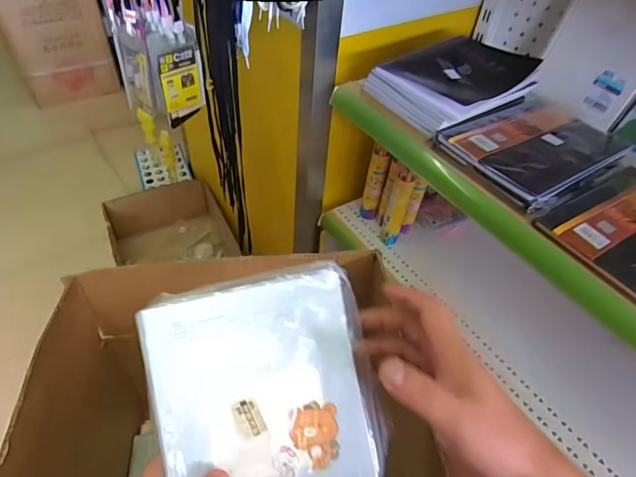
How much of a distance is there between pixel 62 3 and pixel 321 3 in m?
1.604

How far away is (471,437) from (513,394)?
0.472 meters

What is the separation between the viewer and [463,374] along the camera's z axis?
0.882ft

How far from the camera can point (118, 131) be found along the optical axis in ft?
6.100

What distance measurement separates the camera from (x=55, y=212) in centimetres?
118.1

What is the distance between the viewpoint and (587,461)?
0.585 meters

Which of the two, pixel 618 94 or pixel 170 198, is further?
pixel 170 198

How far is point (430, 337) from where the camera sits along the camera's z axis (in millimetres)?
288

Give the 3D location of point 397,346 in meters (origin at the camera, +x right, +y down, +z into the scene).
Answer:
(0.064, 0.087, 0.340)

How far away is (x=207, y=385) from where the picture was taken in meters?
0.264

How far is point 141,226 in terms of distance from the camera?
4.370 feet

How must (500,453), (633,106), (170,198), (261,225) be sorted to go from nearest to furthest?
(500,453), (633,106), (261,225), (170,198)

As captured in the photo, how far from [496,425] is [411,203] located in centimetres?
56.5

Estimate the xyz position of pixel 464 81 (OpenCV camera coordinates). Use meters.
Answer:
(0.198, -0.212, 0.570)

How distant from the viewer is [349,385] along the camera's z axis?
0.276 m

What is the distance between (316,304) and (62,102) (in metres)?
2.003

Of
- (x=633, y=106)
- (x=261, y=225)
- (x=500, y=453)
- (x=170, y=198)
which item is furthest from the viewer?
(x=170, y=198)

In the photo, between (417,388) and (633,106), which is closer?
(417,388)

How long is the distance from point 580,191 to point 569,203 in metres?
0.033

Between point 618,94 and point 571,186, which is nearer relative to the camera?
point 571,186

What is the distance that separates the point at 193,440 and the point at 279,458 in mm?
55

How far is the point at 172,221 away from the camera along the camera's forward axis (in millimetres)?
1358

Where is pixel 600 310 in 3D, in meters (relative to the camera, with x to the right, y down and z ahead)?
(0.276, 0.070, 0.411)
